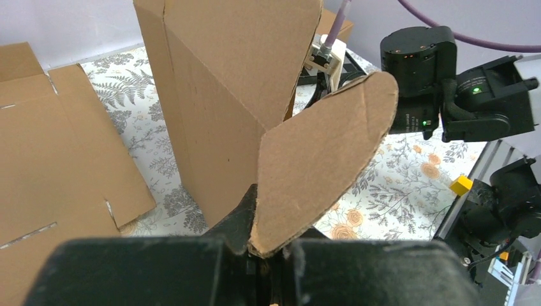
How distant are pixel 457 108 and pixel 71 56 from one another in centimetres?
68.8

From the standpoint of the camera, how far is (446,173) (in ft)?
1.825

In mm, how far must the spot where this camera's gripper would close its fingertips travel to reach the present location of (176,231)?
283

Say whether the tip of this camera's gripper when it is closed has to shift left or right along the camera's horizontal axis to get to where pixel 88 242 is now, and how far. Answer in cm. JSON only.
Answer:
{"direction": "left", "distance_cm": 2.0}

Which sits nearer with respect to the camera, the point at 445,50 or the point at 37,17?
the point at 445,50

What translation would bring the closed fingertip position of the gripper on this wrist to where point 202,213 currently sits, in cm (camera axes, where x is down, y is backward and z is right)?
(6.5, -24.9, -9.8)

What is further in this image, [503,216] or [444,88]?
[503,216]

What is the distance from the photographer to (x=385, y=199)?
1.597 ft

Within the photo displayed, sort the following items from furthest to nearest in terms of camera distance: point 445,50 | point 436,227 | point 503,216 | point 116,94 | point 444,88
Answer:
point 116,94
point 436,227
point 503,216
point 444,88
point 445,50

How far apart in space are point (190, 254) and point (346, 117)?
0.062 m

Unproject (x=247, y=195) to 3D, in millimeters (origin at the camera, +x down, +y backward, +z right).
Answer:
(17, -120, -11)

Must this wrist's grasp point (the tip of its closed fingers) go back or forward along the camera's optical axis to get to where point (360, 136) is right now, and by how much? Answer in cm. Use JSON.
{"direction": "back", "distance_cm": 7.5}

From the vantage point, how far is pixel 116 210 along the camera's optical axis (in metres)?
0.378

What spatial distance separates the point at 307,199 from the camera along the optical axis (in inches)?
2.91

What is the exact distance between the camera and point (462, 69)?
25.39 inches

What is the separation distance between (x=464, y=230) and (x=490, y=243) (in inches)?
1.59

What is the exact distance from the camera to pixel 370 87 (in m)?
0.080

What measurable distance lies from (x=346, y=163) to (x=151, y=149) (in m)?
0.446

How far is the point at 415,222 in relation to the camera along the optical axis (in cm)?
46.9

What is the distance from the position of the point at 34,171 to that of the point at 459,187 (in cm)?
71.6

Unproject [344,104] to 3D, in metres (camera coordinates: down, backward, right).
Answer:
(-0.016, -0.083, 0.022)

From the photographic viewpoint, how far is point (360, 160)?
71 mm

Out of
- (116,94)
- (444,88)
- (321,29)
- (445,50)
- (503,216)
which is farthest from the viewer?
(321,29)

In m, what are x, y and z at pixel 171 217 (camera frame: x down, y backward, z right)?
(0.088, -0.395, -0.145)

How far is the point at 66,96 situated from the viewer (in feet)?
1.596
